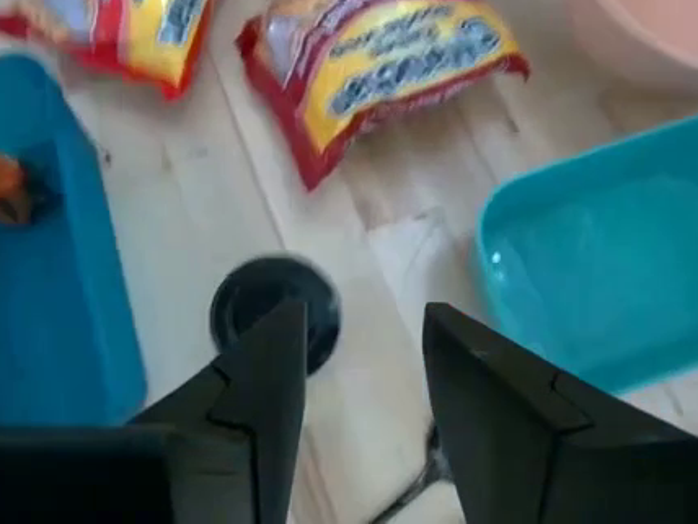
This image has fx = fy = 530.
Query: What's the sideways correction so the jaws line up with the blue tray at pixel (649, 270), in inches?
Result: 6.4in to the right
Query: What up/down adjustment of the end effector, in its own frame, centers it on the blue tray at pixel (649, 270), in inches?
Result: 2.4in down
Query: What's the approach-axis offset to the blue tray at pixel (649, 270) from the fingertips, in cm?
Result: 15.6cm
